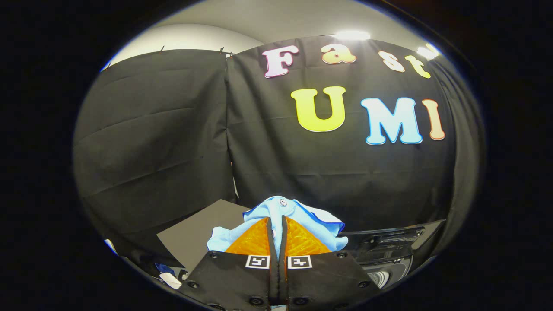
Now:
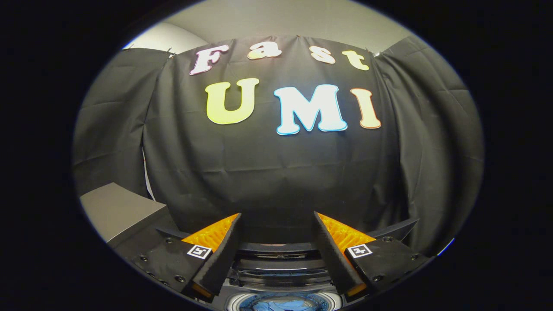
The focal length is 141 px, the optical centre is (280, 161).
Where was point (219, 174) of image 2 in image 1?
[313, 176]
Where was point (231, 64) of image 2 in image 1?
[309, 68]
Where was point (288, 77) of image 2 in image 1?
[369, 86]
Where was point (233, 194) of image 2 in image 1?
[324, 194]
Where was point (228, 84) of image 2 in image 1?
[314, 90]
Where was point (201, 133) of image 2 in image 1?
[294, 139]
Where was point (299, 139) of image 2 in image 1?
[383, 149]
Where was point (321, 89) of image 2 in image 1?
[401, 102]
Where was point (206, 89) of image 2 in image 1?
[292, 94]
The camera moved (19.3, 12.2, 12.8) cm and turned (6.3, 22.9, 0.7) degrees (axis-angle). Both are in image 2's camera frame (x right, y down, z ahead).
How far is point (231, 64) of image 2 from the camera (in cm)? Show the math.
Same point in image 1: (309, 68)
Lens distortion: too large to triangulate
Depth by eye ≈ 67.7 cm
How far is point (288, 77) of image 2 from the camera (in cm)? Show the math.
Same point in image 1: (369, 86)
Lens distortion: too large to triangulate
Depth by eye ≈ 67.3 cm
